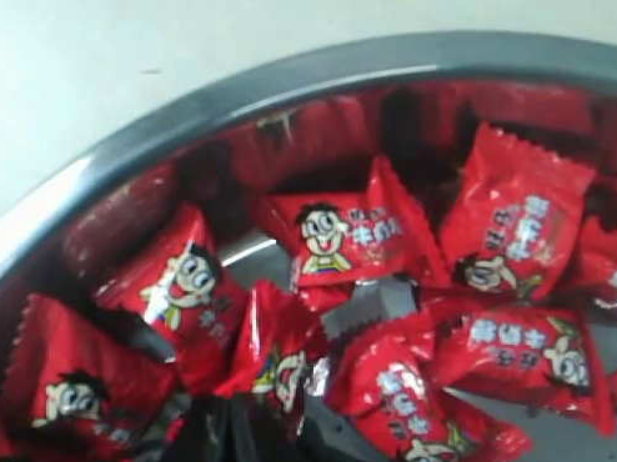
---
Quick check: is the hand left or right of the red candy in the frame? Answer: left
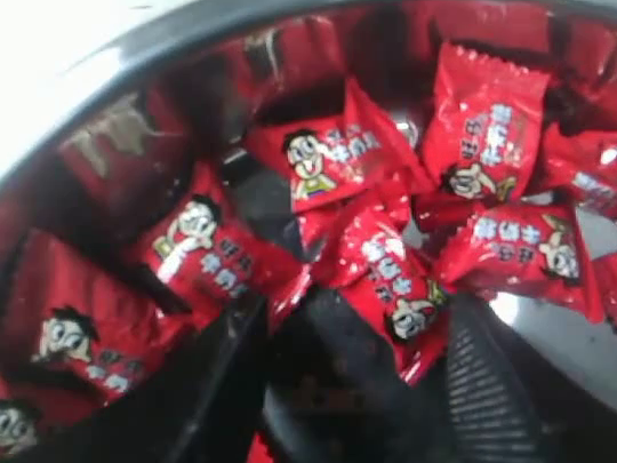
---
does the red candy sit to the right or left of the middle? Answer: right
